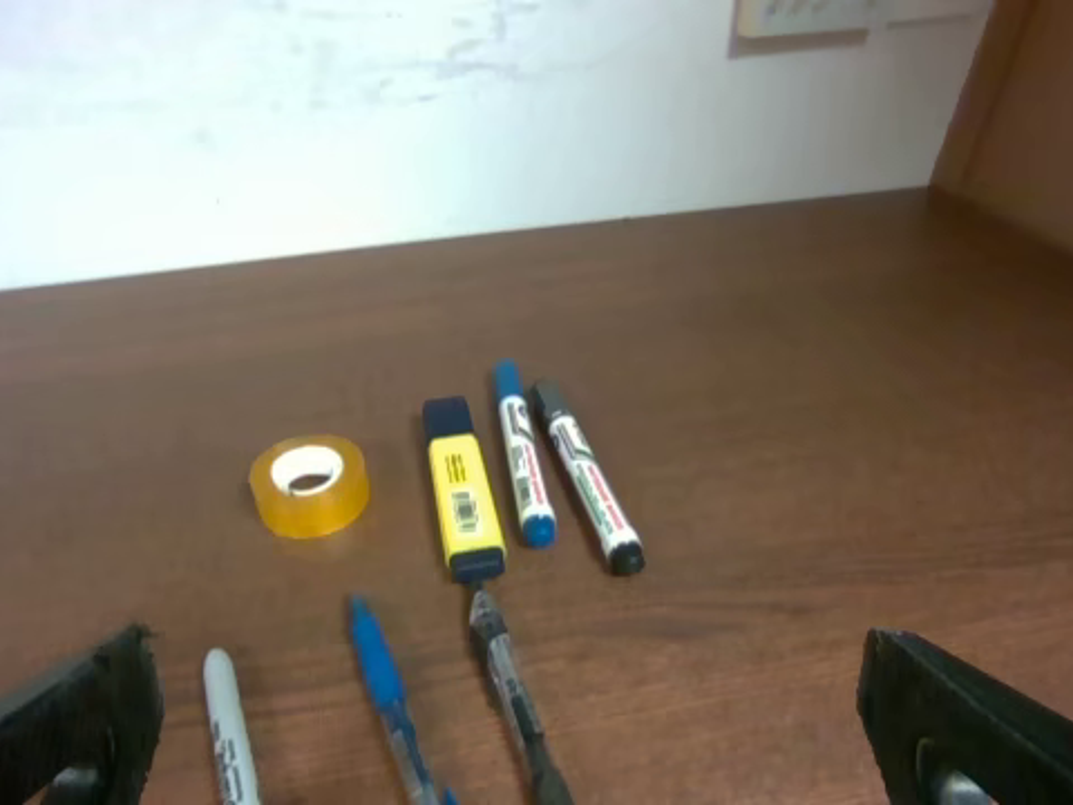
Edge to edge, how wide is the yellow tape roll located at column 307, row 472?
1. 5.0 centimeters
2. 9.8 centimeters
1.
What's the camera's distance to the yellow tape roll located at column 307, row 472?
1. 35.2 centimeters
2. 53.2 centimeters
1.
